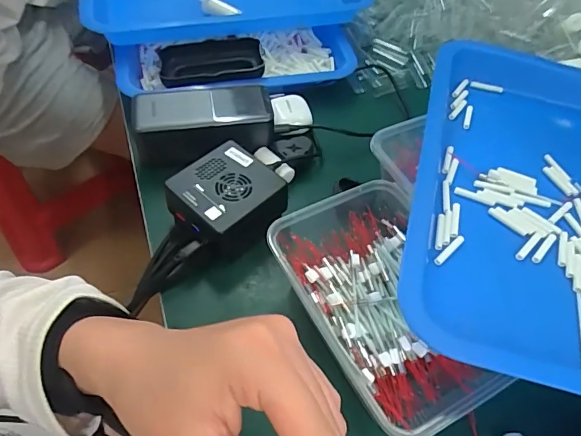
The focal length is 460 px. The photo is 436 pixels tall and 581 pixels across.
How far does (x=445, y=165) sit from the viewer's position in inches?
14.37

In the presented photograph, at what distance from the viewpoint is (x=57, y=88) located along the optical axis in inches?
31.70

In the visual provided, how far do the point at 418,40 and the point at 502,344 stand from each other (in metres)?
0.43

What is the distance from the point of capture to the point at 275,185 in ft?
1.24

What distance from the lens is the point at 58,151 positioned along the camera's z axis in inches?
35.23

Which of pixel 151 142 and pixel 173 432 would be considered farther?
pixel 151 142

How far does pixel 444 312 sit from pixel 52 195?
119.7 cm

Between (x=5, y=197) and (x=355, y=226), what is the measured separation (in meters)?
1.16

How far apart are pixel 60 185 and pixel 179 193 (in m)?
0.99

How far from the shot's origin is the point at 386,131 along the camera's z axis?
0.41 metres

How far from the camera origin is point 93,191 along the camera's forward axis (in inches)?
47.70

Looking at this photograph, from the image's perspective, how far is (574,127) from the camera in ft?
1.41

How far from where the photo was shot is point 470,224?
333 millimetres

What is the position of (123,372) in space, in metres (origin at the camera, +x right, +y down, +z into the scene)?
(-0.069, 0.064, 0.190)

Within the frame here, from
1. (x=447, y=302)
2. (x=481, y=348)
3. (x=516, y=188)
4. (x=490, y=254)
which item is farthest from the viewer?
(x=516, y=188)

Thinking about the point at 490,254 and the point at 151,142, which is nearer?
the point at 490,254

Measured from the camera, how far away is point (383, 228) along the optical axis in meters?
0.37

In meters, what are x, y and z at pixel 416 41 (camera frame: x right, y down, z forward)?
(0.157, -0.220, 0.569)

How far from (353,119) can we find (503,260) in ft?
0.90

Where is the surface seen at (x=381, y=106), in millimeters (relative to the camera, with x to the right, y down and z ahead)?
(106, -130, 533)

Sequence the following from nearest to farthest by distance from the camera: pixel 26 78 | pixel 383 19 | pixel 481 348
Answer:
pixel 481 348
pixel 383 19
pixel 26 78

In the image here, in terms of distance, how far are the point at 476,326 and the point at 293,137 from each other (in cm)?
26.5

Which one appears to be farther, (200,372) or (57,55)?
(57,55)
